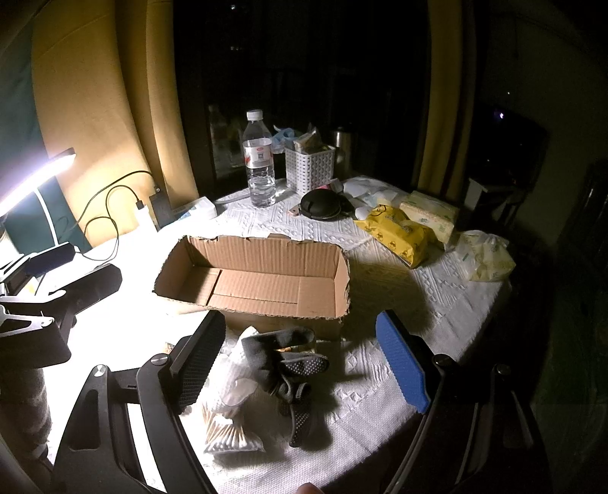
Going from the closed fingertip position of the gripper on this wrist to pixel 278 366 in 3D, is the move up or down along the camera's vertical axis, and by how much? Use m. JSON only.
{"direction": "down", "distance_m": 0.092}

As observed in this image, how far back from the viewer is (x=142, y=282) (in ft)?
1.169

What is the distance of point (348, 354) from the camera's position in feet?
0.923

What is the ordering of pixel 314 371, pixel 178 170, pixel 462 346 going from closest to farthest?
pixel 314 371 < pixel 462 346 < pixel 178 170

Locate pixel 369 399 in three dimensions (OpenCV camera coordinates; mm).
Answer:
(82, 183, 231)

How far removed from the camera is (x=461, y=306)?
12.76 inches

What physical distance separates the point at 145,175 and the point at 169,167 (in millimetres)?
56

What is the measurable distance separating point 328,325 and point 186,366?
0.208 m

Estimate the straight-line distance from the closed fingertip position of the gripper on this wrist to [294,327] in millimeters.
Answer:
146

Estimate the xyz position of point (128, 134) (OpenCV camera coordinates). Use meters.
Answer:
(-0.320, -0.210, 0.306)

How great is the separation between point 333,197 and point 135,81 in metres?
0.471

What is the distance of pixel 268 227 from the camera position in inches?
18.90

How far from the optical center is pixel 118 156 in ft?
1.052

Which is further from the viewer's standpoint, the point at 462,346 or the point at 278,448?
the point at 462,346

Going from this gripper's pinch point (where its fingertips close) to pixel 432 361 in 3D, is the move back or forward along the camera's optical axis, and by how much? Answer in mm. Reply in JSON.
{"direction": "back", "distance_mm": 57}

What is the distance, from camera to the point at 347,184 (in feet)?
1.874

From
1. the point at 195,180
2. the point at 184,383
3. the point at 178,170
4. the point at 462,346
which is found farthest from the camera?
the point at 195,180

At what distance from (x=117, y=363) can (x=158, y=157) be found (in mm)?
389

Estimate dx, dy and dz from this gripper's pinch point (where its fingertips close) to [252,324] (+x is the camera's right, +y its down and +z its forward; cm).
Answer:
(-6.0, 5.6, 14.0)

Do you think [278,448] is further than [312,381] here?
No

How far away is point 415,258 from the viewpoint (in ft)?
1.242

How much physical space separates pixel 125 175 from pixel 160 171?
0.098 m

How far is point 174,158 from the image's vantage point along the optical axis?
408 millimetres

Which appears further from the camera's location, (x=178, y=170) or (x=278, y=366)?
(x=178, y=170)

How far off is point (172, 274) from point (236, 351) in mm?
169

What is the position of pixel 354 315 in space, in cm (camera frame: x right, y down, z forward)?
(7.8, 9.8, 32.8)

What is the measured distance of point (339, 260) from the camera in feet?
1.146
